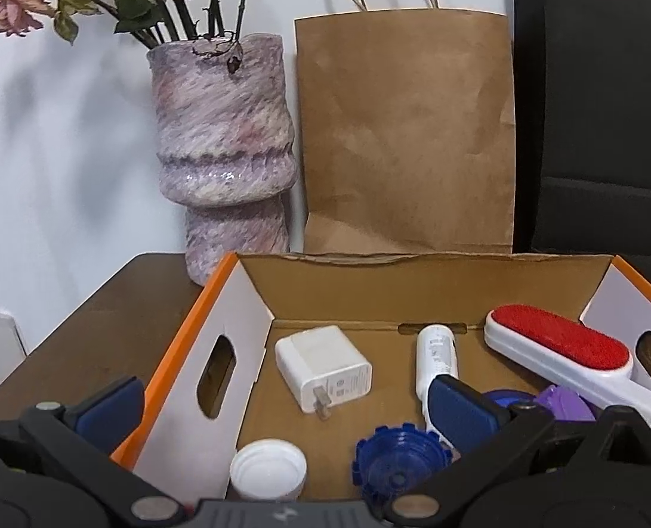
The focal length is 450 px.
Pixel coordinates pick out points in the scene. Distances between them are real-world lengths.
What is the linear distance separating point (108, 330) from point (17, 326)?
0.482 metres

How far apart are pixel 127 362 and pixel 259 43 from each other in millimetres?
285

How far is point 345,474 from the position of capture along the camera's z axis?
0.777 feet

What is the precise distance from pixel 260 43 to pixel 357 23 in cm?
9.7

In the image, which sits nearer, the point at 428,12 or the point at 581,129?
the point at 581,129

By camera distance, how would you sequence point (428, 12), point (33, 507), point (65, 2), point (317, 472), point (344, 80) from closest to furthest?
point (33, 507)
point (317, 472)
point (65, 2)
point (428, 12)
point (344, 80)

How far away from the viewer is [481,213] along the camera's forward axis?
390 mm

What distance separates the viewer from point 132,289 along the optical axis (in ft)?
1.447

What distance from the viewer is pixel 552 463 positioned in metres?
0.084

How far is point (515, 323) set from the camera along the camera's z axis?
1.011 ft

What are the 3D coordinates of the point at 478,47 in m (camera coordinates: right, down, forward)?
(0.140, -0.192, 0.348)

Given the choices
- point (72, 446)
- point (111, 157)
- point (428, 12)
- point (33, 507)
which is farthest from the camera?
point (111, 157)

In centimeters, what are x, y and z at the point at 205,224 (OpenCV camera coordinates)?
(-11.1, -3.7, 40.3)

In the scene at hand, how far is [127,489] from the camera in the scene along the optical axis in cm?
6.0

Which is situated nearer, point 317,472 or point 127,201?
point 317,472

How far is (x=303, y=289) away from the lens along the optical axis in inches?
14.01

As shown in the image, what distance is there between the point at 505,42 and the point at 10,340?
90.5 cm

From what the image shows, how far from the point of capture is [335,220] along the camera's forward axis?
441 mm

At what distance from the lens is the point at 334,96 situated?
399 mm

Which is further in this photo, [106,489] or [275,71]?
[275,71]

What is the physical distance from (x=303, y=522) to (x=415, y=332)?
31.7 cm

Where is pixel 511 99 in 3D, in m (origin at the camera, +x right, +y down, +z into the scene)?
(0.172, -0.149, 0.362)

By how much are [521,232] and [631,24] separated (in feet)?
0.743
